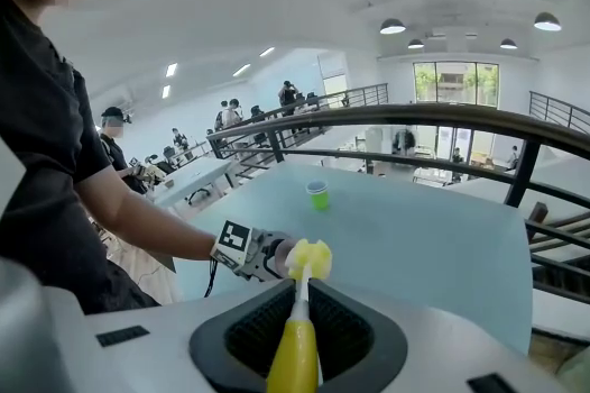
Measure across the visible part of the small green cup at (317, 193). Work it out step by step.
True span ≈ 9.5 cm
Opposite edges: (317, 181), (317, 209)
Span in the image = 209 - 181 = 28 px
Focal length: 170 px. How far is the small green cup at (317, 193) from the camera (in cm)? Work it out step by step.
Distance = focal length × true span / span in the image = 170 × 9.5 / 28 = 57.7 cm
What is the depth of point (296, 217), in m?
0.579
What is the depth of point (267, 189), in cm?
80.6
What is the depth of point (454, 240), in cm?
34.0
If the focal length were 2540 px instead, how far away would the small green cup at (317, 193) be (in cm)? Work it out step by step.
Distance = focal length × true span / span in the image = 2540 × 9.5 / 28 = 861.8 cm
